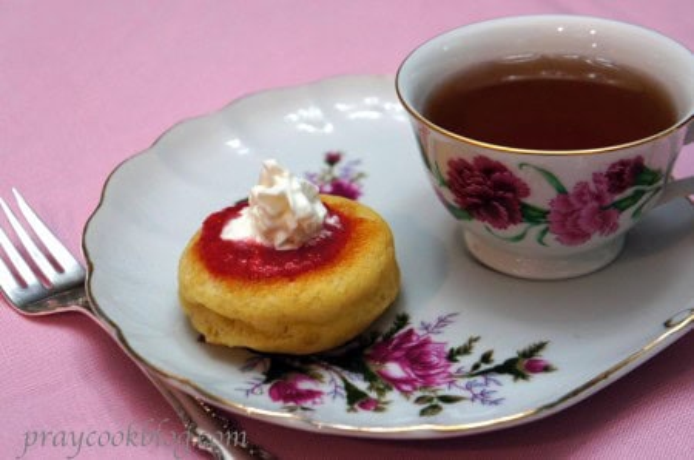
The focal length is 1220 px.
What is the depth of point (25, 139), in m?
0.49
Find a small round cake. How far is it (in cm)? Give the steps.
Position in the image: (290, 281)
Edges: (179, 295), (397, 266)
Apparent span = √((397 − 179)² + (295 − 266)²) = 220 px
Physical span ≈ 6.5 cm
Distance from the camera = focal length × physical span / apparent span = 1220 × 6.5 / 220 = 36.0 cm
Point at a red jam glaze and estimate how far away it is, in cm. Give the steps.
Position in the image: (264, 255)
Edges: (198, 250), (344, 244)
Apparent span = √((344 − 198)² + (250 − 244)²) = 146 px
Physical span ≈ 4.4 cm
Distance from the camera = focal length × physical span / apparent span = 1220 × 4.4 / 146 = 36.8 cm
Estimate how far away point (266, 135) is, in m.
0.47
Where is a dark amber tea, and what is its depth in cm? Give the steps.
Position in the image: (549, 102)
Edges: (426, 102), (673, 108)
Apparent span = √((673 − 426)² + (108 − 102)²) = 247 px
Physical span ≈ 8.1 cm
Distance from the camera = focal length × physical span / apparent span = 1220 × 8.1 / 247 = 40.0 cm
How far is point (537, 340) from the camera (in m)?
0.37
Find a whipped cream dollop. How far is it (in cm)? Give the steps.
Position in the image: (279, 210)
Edges: (221, 235), (318, 195)
Apparent span = √((318 − 221)² + (235 − 195)²) = 105 px
Physical span ≈ 3.2 cm
Distance from the camera = focal length × physical span / apparent span = 1220 × 3.2 / 105 = 37.2 cm
